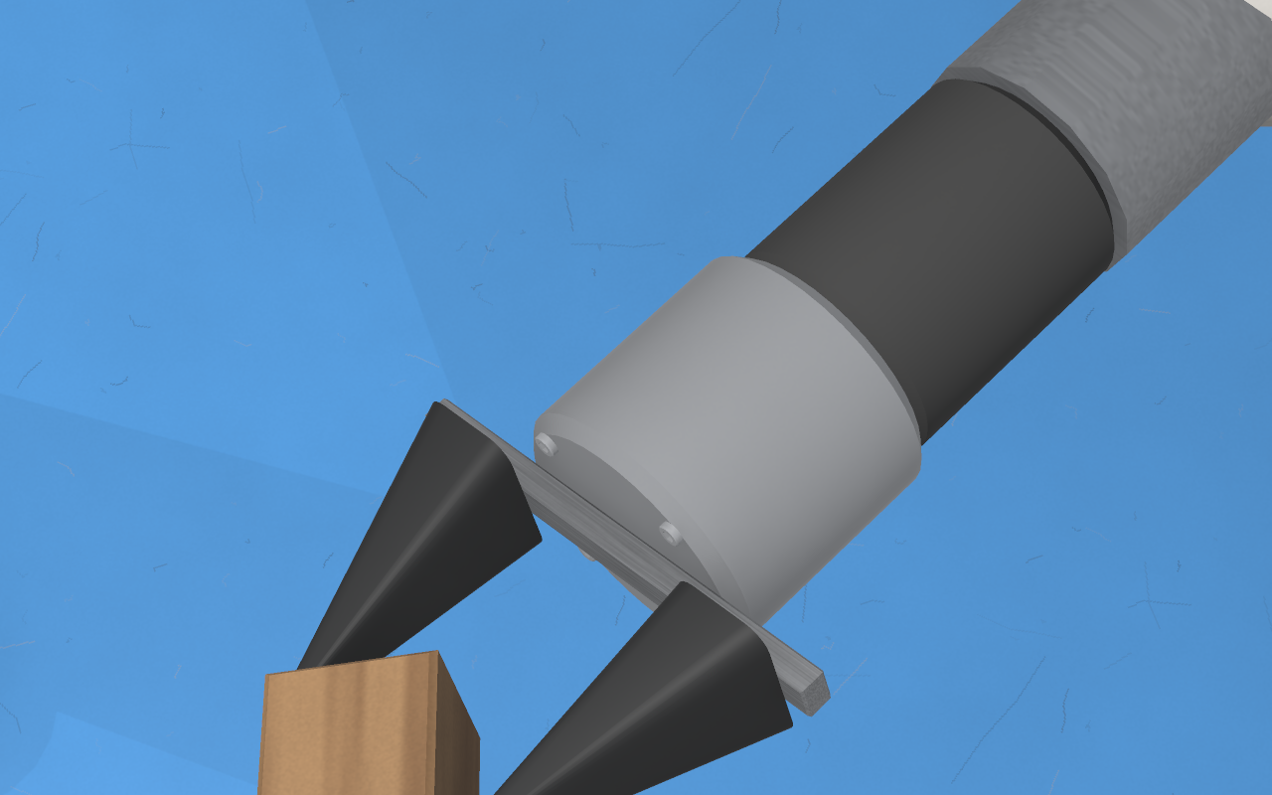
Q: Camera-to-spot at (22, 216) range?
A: 76.8cm
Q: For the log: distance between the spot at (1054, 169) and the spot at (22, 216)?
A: 27.3cm
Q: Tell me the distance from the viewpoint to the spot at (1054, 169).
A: 61.5cm
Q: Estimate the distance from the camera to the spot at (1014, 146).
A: 61.4cm
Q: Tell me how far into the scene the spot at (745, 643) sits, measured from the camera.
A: 56.7cm
